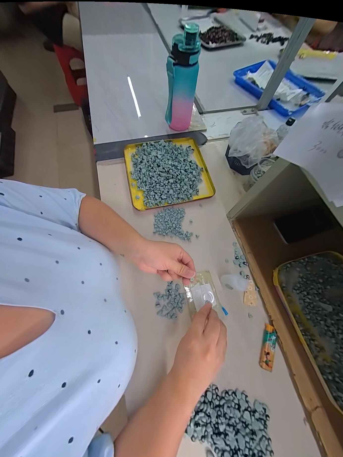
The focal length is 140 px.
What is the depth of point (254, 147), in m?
0.347
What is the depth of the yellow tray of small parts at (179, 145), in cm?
43.3
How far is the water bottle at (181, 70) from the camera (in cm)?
42.1
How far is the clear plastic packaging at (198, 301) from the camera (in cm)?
32.7
